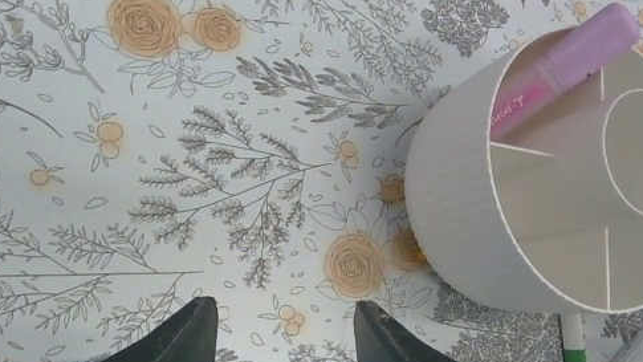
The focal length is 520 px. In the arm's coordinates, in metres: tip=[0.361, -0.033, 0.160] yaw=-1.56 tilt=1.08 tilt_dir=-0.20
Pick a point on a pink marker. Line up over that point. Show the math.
Pink marker: pixel (610, 32)
Spot straight below the gripper: (194, 321)
Gap right in the image ~ 0.173 m
Gap up in the image ~ 0.137 m
Image right, in the arm's axes = (cos(yaw), sin(yaw)) = (cos(-1.56), sin(-1.56)) = (0.011, -1.000)
Image up, in the arm's axes = (-sin(yaw), cos(yaw)) = (1.000, 0.011)
Move = gap right * image right + gap up * image up = 0.173 * (0.011, -1.000) + 0.137 * (1.000, 0.011) = (0.139, -0.171) m
New position = tip + move = (0.361, -0.033) + (0.139, -0.171) = (0.500, -0.204) m
Length of the move = sqrt(0.139**2 + (-0.171)**2) = 0.220 m
Lined up to begin with (within 0.02 m)? 0.220 >= 0.02, so no
